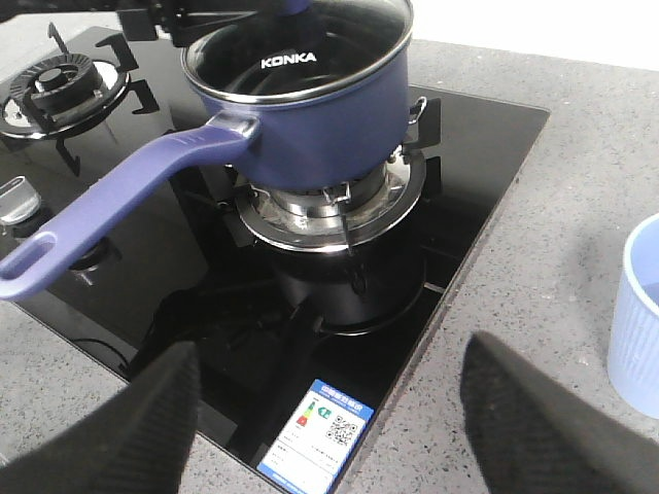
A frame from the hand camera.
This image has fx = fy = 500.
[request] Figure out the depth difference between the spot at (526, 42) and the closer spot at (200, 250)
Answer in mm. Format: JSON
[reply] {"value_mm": 119}
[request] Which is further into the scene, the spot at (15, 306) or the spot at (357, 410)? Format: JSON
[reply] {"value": "spot at (15, 306)"}
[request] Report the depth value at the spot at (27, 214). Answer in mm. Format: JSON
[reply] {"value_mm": 502}
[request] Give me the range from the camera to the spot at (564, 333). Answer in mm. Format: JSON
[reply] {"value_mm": 338}
